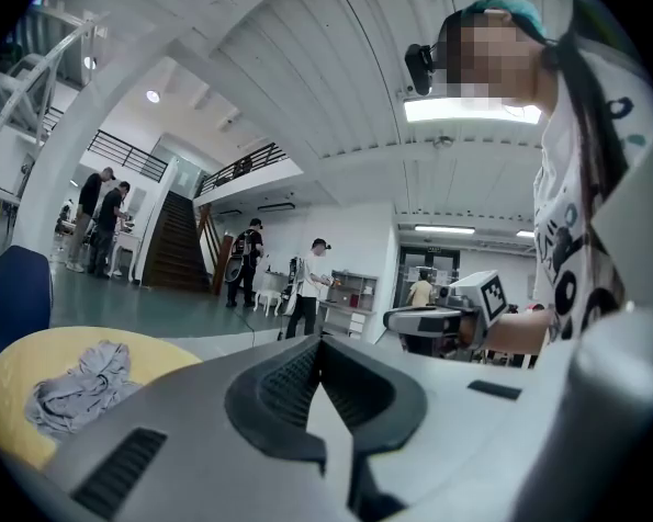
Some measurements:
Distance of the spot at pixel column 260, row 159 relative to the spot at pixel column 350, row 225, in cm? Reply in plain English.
Roughly 274 cm.
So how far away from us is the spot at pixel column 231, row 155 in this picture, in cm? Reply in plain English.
Approximately 595 cm.
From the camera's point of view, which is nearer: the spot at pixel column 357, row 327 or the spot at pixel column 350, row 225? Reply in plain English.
That's the spot at pixel column 357, row 327.
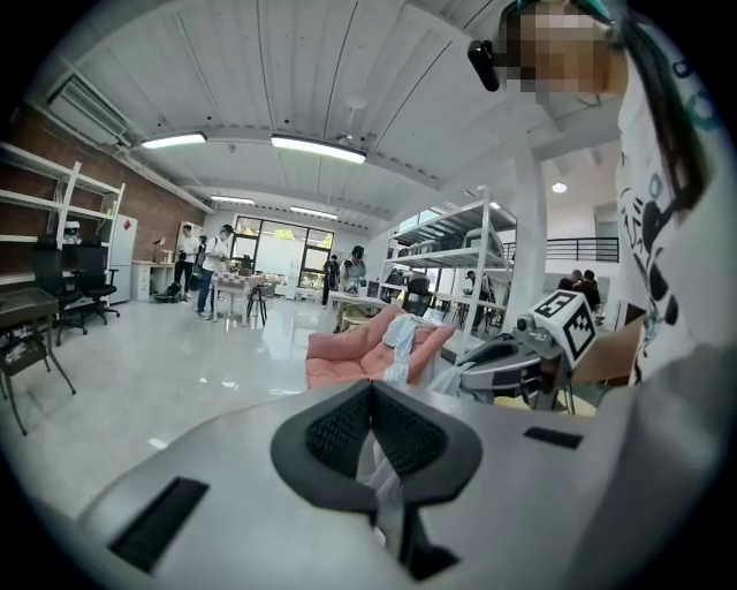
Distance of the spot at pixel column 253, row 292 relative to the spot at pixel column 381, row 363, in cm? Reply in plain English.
Roughly 250 cm.
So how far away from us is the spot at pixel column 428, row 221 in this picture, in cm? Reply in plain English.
Approximately 195 cm.
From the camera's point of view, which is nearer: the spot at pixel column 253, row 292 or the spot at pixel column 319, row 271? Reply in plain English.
That's the spot at pixel column 253, row 292.
